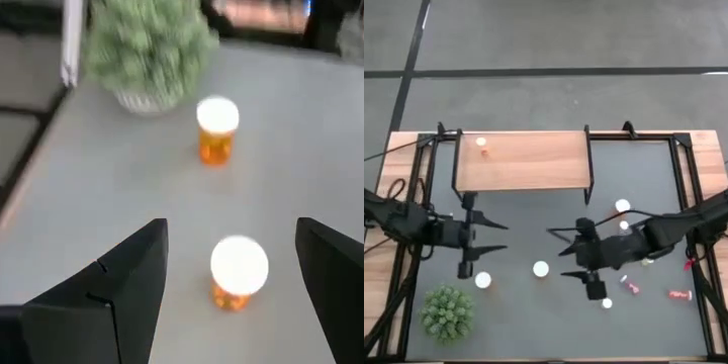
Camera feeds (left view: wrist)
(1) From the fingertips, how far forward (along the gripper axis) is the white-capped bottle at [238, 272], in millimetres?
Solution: 115
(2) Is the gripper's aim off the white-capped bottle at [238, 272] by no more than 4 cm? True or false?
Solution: False.
